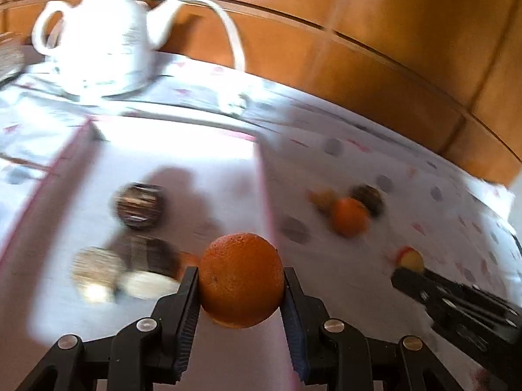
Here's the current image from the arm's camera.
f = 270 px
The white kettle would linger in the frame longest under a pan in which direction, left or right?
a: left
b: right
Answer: a
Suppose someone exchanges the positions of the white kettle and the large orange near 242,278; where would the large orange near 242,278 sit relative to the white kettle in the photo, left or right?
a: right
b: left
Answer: b
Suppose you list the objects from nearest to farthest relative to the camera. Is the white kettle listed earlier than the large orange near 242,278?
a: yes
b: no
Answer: b
